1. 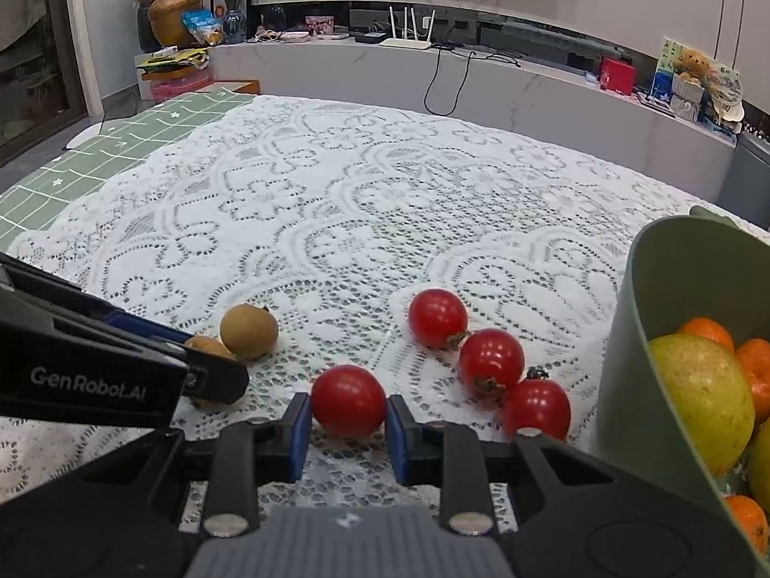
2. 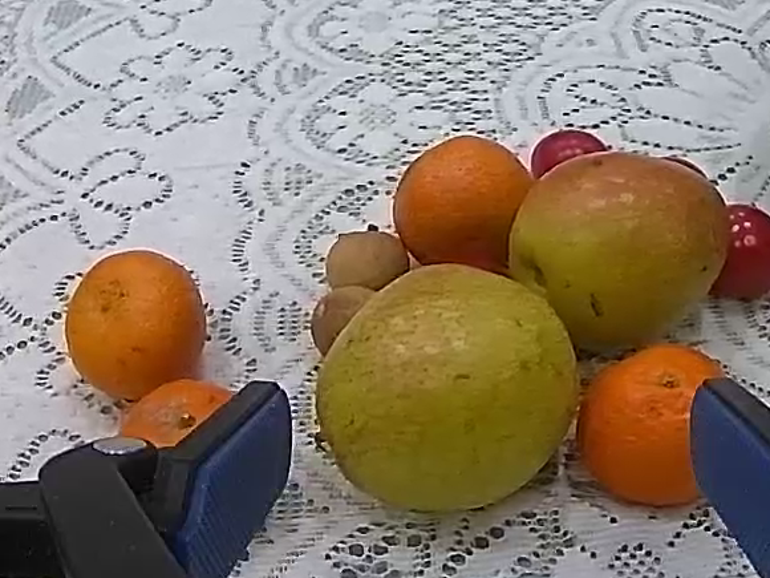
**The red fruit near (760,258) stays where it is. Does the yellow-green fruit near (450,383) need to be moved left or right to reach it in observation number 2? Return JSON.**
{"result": "right"}

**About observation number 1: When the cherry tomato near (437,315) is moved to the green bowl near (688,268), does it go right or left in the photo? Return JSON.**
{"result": "right"}

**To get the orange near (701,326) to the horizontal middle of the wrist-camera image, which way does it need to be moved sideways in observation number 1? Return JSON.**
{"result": "left"}

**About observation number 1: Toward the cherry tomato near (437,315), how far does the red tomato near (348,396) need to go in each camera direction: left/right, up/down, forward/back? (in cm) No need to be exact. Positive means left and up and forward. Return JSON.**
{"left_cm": -4, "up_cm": 2, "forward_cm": 6}

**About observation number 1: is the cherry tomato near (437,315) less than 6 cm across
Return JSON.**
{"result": true}

